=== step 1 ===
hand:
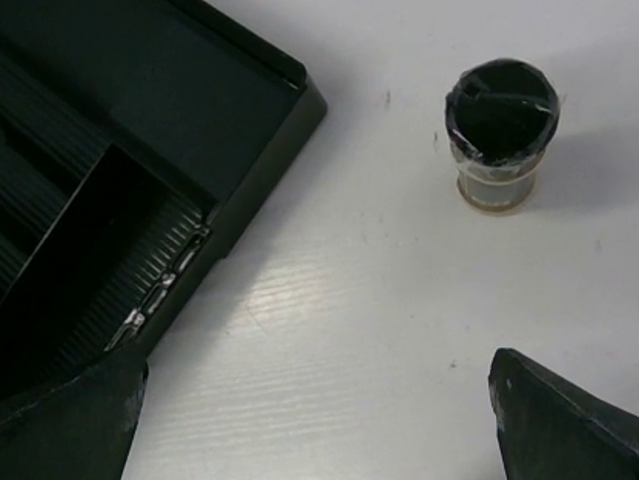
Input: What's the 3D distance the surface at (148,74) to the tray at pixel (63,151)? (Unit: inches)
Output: 2.8 in.
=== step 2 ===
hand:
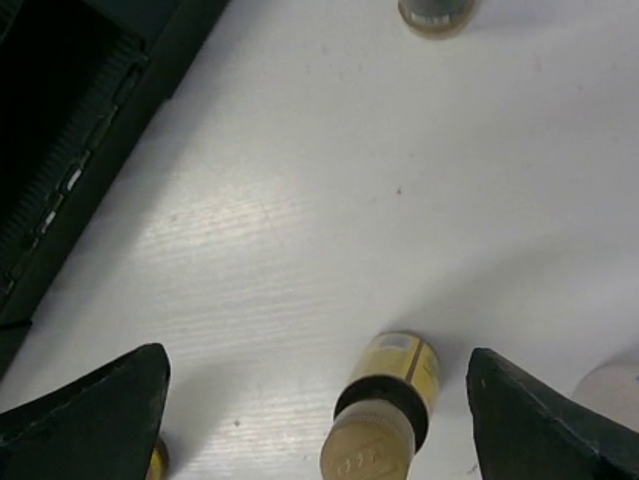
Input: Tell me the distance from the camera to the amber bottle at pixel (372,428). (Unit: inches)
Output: 7.3 in.
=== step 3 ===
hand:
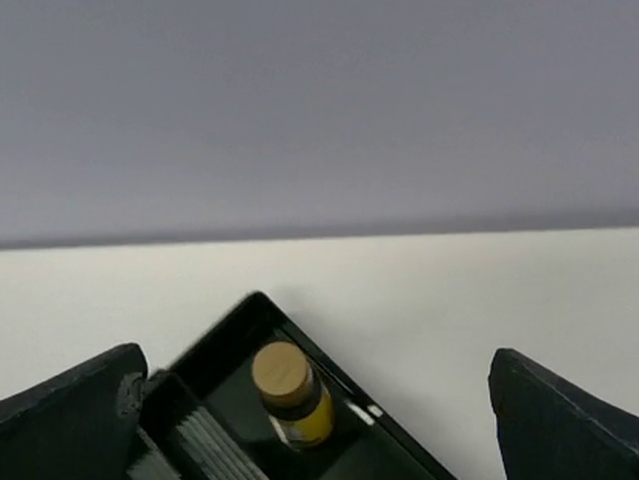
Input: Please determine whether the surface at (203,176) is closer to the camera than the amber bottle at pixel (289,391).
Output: No.
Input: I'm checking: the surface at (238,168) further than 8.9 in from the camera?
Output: Yes.
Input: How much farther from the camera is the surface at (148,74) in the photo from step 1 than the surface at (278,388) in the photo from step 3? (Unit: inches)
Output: 3.2 in.
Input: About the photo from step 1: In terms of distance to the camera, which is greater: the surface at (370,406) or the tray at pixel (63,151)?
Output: The tray at pixel (63,151).
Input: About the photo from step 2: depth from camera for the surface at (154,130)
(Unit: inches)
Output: 14.2 in.
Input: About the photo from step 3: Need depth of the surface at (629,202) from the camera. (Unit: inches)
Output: 19.2 in.
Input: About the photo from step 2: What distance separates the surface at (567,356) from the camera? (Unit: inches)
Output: 12.3 in.
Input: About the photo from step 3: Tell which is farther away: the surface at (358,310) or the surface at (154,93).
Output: The surface at (358,310).
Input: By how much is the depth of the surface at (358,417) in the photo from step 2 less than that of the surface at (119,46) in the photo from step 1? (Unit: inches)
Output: 7.9 in.
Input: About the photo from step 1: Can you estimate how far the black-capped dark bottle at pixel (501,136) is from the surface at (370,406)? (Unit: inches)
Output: 6.6 in.
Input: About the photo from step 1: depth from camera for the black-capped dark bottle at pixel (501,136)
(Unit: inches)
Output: 8.8 in.
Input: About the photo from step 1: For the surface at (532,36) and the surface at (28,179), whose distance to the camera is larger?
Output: The surface at (28,179).
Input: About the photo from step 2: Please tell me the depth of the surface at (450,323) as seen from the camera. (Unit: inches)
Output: 12.8 in.
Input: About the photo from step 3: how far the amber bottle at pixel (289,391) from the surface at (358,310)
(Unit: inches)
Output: 7.3 in.
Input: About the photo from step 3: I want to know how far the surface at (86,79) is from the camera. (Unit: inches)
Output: 14.0 in.
